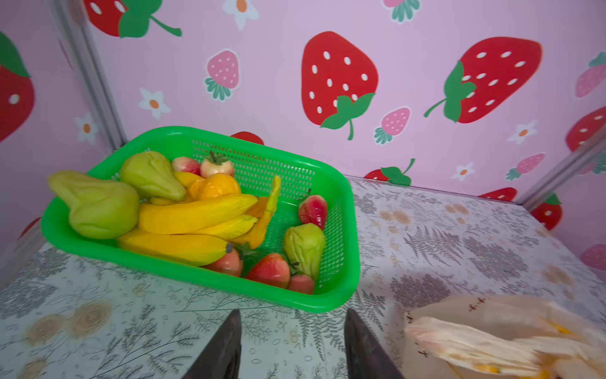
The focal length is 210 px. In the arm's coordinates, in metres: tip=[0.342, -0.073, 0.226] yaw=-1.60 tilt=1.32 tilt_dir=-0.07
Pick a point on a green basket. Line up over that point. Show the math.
Green basket: at (308, 177)
Where the gripper would land: below the image
Gap right in the image ≈ 0.058 m
Gap up in the image ≈ 0.305 m
Image right, in the arm's axes = (cos(yaw), sin(yaw)) = (cos(-1.60), sin(-1.60)) = (-0.029, -1.000)
Image up, in the arm's axes = (-sin(yaw), cos(yaw)) = (1.000, -0.029)
Move = gap right · image right + gap up · image up = 0.058 · (-0.029, -1.000) + 0.305 · (1.000, -0.029) = (0.303, -0.067) m
Target = tip + move = (0.342, -0.073) + (0.303, -0.067) = (0.645, -0.140) m
Length of the move = √(0.303² + (-0.067)²) = 0.310 m
Lined up before moving (within 0.02 m)? 0.310 ≥ 0.02, so no
